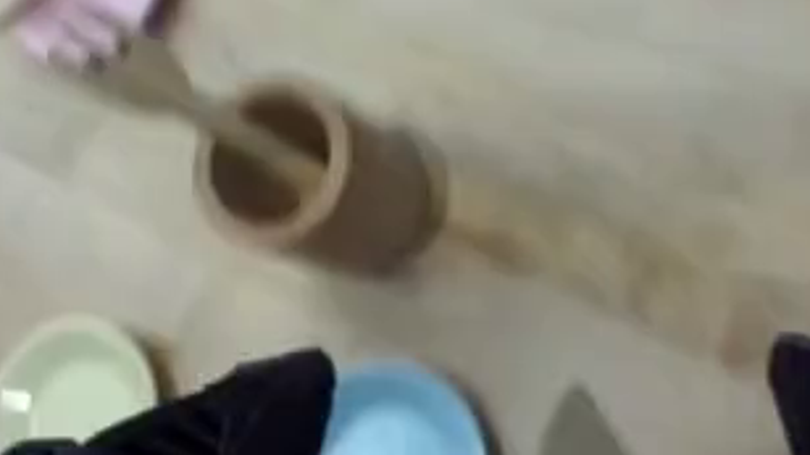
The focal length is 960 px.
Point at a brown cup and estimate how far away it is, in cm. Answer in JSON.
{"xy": [358, 222], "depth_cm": 30.5}
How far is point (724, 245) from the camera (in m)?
0.31
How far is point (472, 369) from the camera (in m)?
0.33
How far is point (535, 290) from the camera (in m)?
0.33
